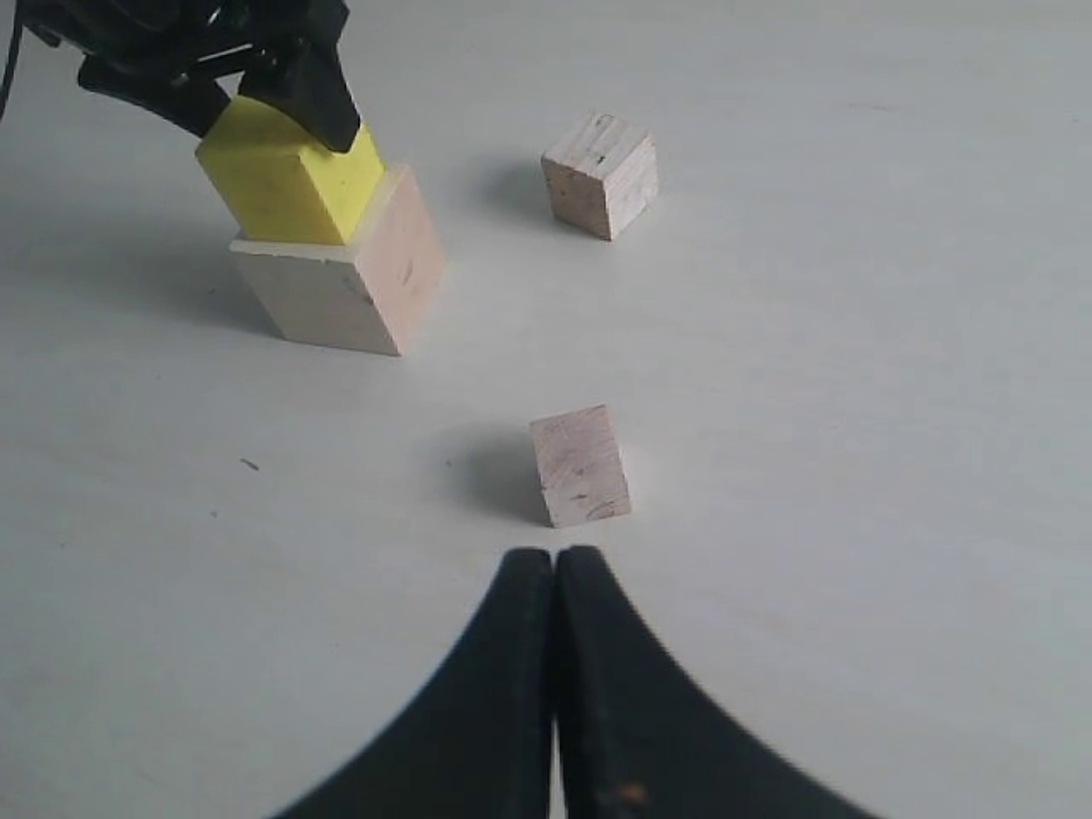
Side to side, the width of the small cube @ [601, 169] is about 8 cm.
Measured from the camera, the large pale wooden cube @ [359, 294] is 46 cm away.
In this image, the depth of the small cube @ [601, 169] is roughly 49 cm.
